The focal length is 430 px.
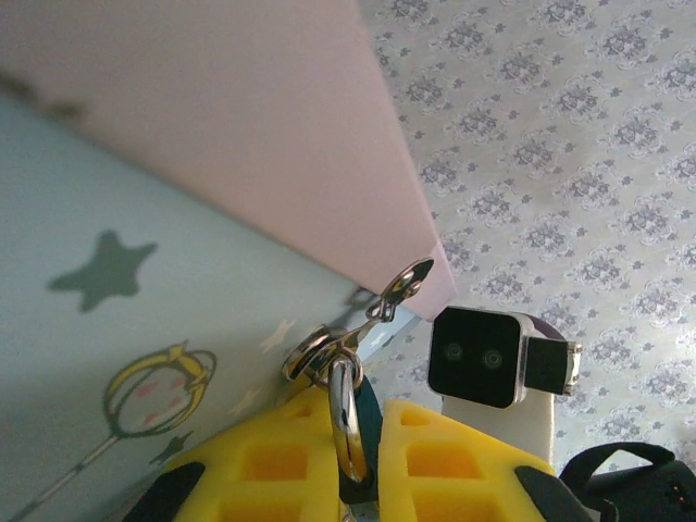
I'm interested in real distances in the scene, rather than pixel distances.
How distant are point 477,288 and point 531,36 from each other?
34.8cm

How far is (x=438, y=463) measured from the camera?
0.231ft

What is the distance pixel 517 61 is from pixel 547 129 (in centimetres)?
10.1

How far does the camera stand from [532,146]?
1.904ft

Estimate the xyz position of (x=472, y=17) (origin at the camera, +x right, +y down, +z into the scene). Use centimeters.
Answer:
(16.2, -33.0, 57.3)

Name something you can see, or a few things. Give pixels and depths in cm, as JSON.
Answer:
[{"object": "pink lid", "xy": [250, 120], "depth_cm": 3.7}]

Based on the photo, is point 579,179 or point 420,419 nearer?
point 420,419

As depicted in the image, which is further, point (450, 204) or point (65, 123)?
point (450, 204)

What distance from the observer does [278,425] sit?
0.07 m

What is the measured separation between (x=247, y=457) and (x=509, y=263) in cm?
58.7

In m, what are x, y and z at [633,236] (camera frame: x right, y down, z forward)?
(0.380, -0.034, 0.573)

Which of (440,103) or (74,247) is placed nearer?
(74,247)

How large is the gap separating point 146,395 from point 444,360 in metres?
0.17

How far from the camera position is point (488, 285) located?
0.61 m

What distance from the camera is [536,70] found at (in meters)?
0.57

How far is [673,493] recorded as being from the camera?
0.20m

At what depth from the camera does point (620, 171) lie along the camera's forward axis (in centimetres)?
56.5

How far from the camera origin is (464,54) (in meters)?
0.58
